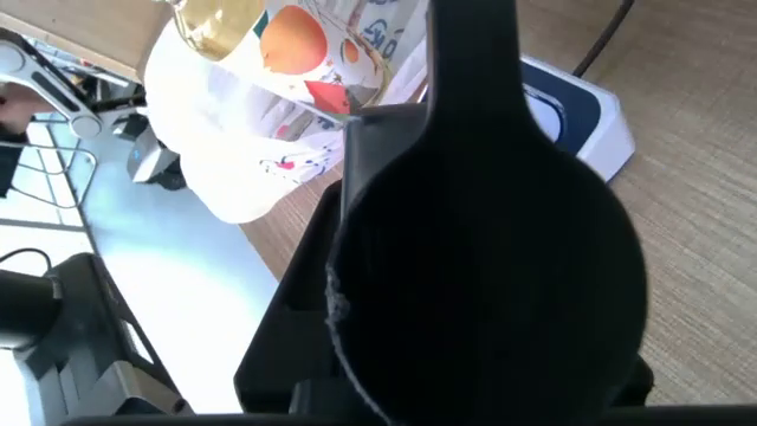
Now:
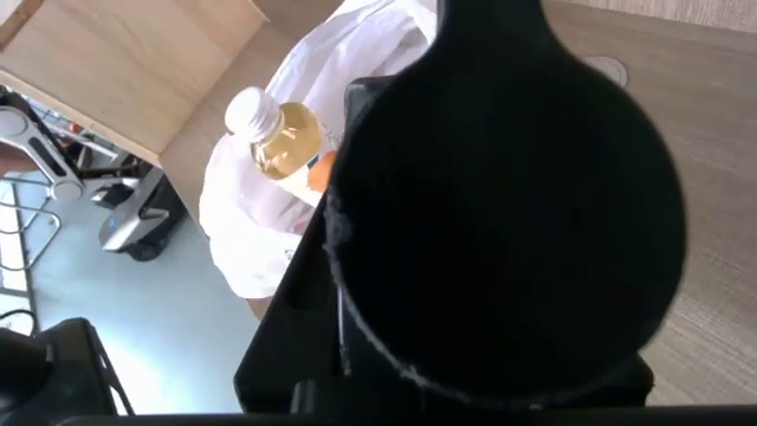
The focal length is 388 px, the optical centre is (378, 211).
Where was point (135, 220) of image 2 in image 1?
[156, 150]
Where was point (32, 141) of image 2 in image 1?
[35, 76]
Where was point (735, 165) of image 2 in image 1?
out of view
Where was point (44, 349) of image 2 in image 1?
[50, 287]
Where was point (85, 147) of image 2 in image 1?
[100, 80]
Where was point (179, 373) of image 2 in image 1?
[225, 292]
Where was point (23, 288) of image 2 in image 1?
[79, 223]
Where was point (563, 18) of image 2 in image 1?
out of view
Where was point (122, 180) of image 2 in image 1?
[136, 109]
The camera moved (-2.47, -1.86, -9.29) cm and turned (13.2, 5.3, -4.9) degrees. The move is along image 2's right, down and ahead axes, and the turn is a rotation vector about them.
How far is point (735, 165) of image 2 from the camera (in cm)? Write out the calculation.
Match in image 1: out of view, so can't triangulate
Estimated depth ≈ 27.4 cm
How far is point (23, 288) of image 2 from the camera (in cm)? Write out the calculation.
Match in image 1: (79, 223)
Lens distortion: small
Corrected for the turn = (79, 223) rotated by (-13.2, -5.3, 4.9) degrees = (3, 289)
Parallax in x = 3 - 23 = -20 px
Pixels from centre = 3 - 378 = -375 px
Depth = (focal length * move right - pixels from centre * move ahead) / parallax = (388 * (-2.47) - (-375) * (-9.29)) / (-20) = (-958.36 - 3483.75) / (-20) = -4442.11 / (-20) = 222.1 cm
